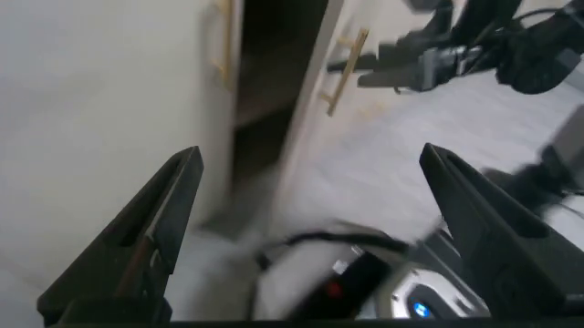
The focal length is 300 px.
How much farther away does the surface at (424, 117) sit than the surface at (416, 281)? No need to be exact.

91 centimetres more distance.

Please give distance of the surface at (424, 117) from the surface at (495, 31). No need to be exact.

About 110 centimetres, straight-line.

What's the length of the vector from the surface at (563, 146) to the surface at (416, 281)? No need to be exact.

Approximately 33 centimetres.

